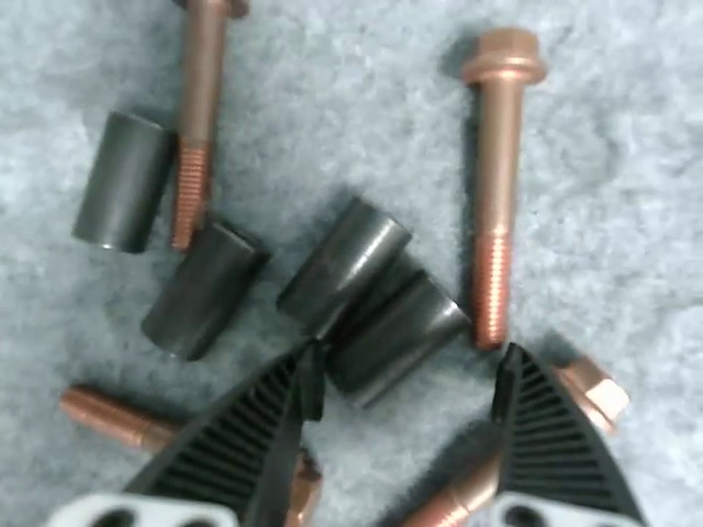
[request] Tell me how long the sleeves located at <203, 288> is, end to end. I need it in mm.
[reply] About 32 millimeters.
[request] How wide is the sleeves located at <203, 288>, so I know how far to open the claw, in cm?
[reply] About 1.7 centimeters.
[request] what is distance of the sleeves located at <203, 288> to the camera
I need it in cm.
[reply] About 11.7 centimeters.
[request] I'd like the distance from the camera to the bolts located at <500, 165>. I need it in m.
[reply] About 0.115 meters.
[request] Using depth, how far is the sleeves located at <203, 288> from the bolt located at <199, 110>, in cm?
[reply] About 4.5 centimeters.
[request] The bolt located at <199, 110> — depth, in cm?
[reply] About 12.5 centimeters.
